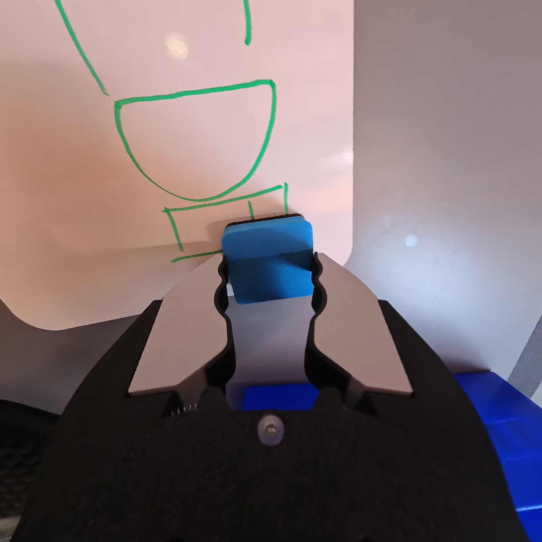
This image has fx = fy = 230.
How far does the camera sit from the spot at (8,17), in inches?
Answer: around 3.6 inches
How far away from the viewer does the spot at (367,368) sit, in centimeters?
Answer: around 6.6 centimeters
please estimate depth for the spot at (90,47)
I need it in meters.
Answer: around 0.097 meters
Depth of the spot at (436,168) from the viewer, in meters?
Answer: around 0.138 meters
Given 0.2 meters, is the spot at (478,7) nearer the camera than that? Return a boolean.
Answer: true
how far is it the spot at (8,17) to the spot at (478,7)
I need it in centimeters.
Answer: around 20.2 centimeters
